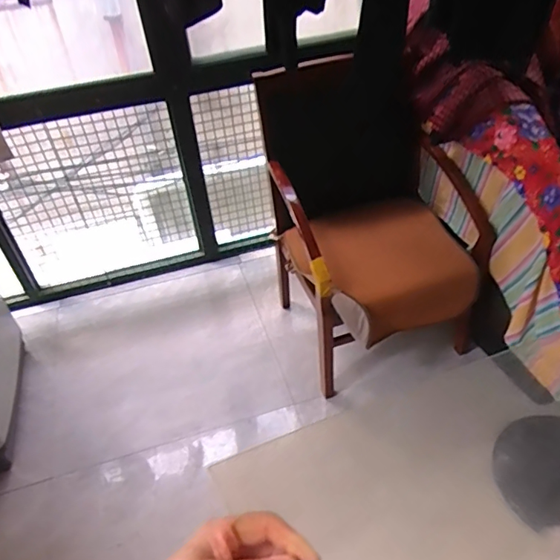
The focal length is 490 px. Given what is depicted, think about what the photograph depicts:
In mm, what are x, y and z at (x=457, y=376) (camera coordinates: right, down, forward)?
(539, 294, 1493)

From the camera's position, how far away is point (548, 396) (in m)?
1.396

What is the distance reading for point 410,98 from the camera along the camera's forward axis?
1.399m

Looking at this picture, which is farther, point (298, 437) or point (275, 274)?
point (275, 274)

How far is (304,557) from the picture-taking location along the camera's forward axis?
36.0 cm

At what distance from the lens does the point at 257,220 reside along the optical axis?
1969 mm

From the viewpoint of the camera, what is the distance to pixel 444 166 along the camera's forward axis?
151.1 centimetres

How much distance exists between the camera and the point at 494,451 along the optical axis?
4.723ft

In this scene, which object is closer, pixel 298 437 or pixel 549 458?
pixel 549 458

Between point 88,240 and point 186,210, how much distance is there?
40.3 cm

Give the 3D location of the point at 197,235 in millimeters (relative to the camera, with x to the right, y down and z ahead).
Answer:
(-340, -184, 2023)

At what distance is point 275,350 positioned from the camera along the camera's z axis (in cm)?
183.1

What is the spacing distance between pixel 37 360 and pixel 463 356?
4.873 ft

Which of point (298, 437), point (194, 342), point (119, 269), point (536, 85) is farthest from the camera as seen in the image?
point (119, 269)

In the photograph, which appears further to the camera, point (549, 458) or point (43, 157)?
point (43, 157)

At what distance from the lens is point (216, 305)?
1953 mm

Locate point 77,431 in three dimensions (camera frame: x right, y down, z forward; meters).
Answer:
(-0.658, 0.491, 1.602)

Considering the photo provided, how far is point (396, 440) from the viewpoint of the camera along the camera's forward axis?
1533 mm

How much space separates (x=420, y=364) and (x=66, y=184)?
1.425m

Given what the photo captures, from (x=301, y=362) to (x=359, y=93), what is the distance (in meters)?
0.911

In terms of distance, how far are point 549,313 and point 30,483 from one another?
1.569 metres

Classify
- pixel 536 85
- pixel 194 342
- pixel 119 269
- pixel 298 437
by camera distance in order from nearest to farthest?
pixel 536 85, pixel 298 437, pixel 194 342, pixel 119 269

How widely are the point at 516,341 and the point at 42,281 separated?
1739mm
